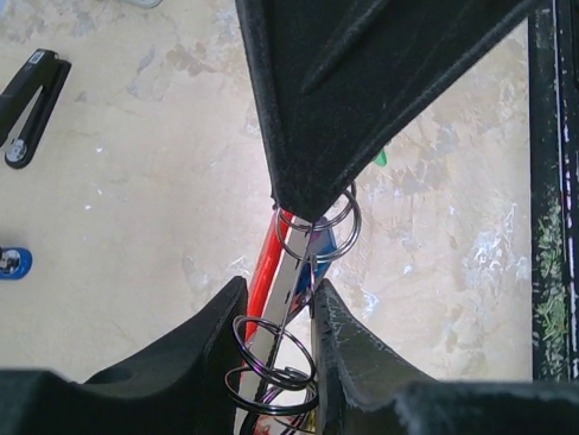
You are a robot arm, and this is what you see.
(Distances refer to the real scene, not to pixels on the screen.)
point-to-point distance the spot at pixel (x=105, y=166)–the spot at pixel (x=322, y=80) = 50.0 cm
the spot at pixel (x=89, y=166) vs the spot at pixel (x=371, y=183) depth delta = 9.2 cm
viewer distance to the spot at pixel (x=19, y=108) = 55.6 cm
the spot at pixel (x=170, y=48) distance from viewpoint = 57.8 cm
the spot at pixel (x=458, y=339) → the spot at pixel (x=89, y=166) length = 44.8 cm
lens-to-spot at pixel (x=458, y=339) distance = 40.3 cm
